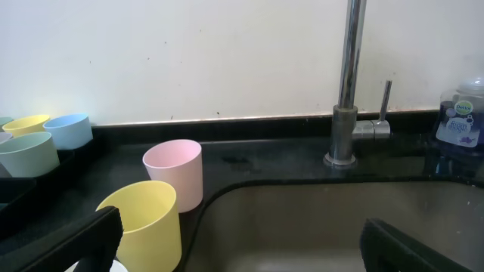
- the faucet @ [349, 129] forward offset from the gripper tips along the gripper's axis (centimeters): 27.5
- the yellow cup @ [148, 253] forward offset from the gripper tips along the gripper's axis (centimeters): 5.3
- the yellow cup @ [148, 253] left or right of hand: left
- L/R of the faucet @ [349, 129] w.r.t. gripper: right
